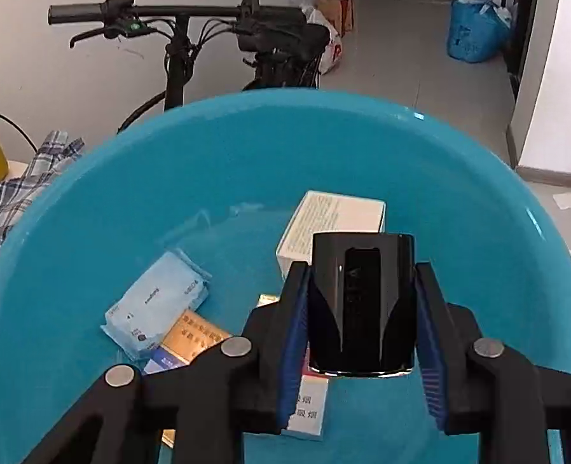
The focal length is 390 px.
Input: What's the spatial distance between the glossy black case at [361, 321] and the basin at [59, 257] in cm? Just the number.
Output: 23.8
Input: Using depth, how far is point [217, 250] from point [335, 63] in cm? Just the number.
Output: 209.3
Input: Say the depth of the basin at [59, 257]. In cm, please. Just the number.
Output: 25.4
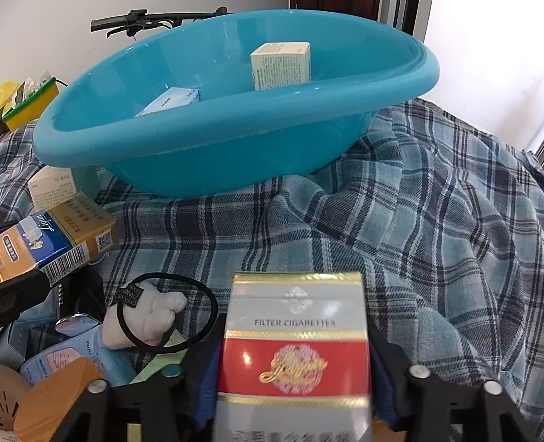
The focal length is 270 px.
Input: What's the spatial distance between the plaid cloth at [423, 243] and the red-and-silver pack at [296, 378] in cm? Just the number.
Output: 12.3
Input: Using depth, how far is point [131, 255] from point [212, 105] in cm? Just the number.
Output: 13.4
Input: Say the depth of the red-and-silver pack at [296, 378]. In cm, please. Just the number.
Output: 8.0
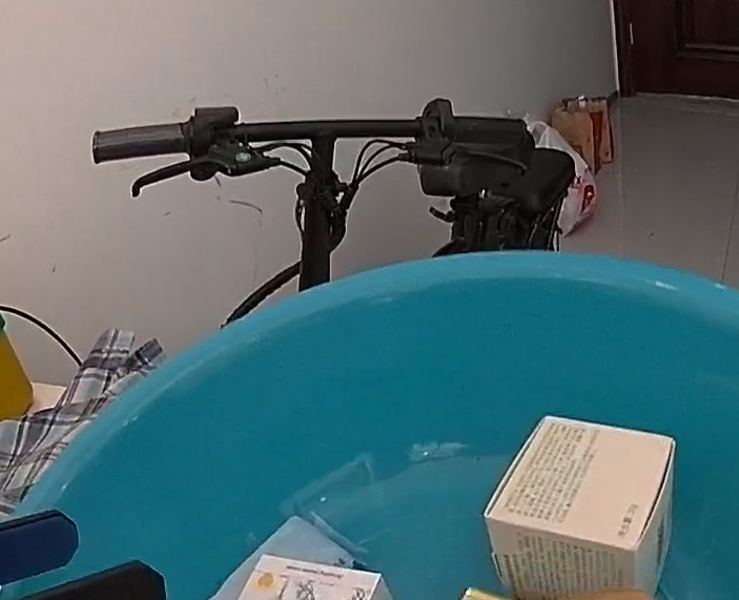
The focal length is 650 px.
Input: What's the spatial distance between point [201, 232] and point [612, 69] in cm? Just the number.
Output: 313.9
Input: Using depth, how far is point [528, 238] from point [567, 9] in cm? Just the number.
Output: 203.5
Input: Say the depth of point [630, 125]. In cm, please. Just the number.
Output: 313.8
